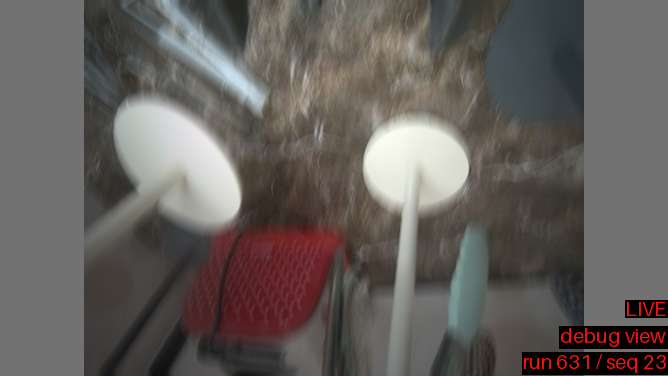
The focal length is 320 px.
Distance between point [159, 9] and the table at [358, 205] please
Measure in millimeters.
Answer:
347 millimeters
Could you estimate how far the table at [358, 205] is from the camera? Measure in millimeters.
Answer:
507 millimeters
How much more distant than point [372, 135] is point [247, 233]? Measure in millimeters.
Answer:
112 millimeters
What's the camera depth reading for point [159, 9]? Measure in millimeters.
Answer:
410 millimeters
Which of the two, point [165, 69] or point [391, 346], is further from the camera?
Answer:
point [165, 69]
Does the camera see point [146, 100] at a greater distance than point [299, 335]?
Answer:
nope
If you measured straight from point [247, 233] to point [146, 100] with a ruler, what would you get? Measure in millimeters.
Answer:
287 millimeters
